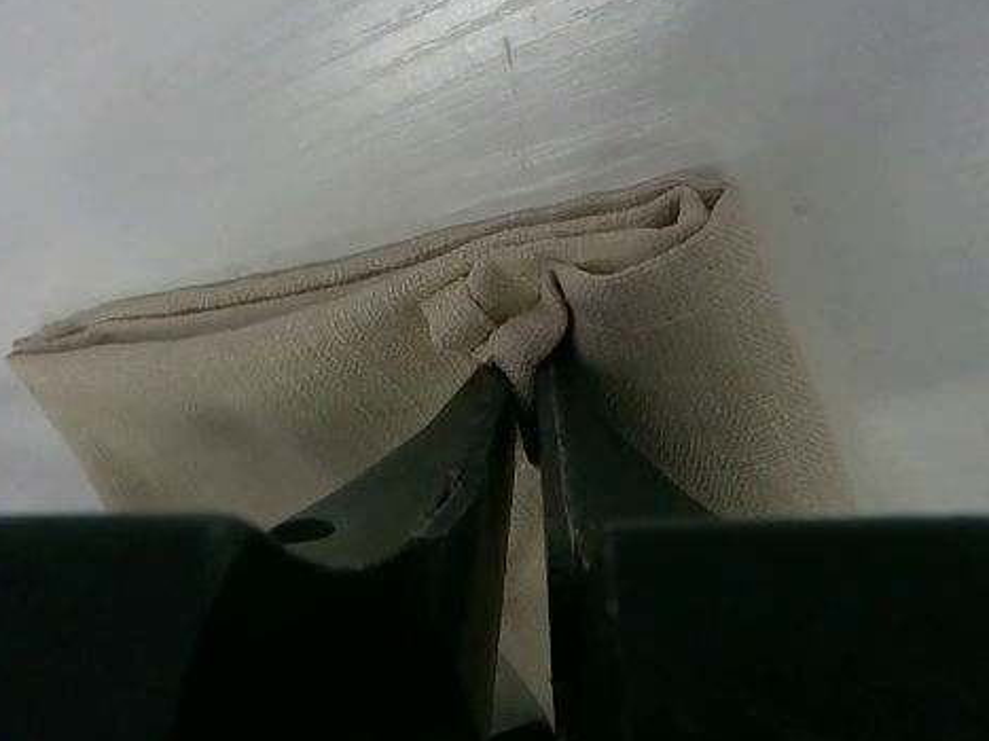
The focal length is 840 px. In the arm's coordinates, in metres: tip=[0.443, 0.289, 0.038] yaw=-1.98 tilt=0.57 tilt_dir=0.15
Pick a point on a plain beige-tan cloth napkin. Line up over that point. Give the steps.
Plain beige-tan cloth napkin: at (240, 396)
Where the gripper would land: (541, 352)
Error right in the picture ≈ -0.064 m
Error up in the picture ≈ -0.017 m
Picture right, in the arm's axes = (cos(yaw), sin(yaw)) = (cos(-1.98), sin(-1.98)) = (-0.398, -0.917)
Picture up, in the arm's axes = (-sin(yaw), cos(yaw)) = (0.917, -0.398)
Move = error right × picture right + error up × picture up = -0.064 × (-0.398, -0.917) + (-0.017) × (0.917, -0.398) = (0.010, 0.065) m
Goal = tip + move = (0.443, 0.289) + (0.010, 0.065) = (0.453, 0.354) m
Length of the move = √(0.010² + 0.065²) = 0.066 m
Lined up already (within 0.02 m)? 0.066 ≥ 0.02, so no
